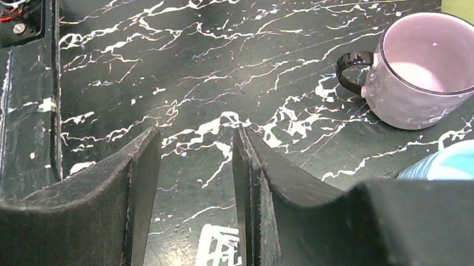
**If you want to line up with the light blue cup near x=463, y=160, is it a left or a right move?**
Right, that's it.

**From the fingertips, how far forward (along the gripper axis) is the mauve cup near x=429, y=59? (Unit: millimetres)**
About 155 millimetres along the axis.

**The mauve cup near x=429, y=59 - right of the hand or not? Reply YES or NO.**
YES.

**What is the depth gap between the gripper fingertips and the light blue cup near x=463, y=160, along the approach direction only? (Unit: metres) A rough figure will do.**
About 0.04 metres, forward only.

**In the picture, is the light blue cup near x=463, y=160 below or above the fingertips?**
In the picture, the light blue cup near x=463, y=160 is below the fingertips.

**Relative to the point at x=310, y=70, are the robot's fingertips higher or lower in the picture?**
In the picture, the robot's fingertips appear lower than the point at x=310, y=70.

